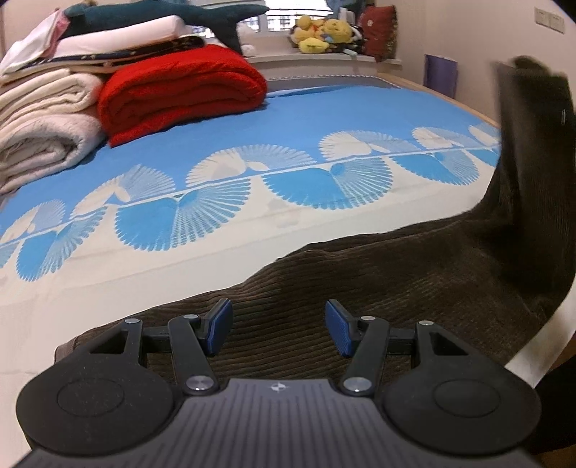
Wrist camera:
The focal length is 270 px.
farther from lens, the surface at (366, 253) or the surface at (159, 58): surface at (159, 58)
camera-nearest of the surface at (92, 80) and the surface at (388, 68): surface at (92, 80)
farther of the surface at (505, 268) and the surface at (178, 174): surface at (178, 174)
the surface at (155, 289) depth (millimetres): 330
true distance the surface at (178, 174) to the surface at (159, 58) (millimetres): 491
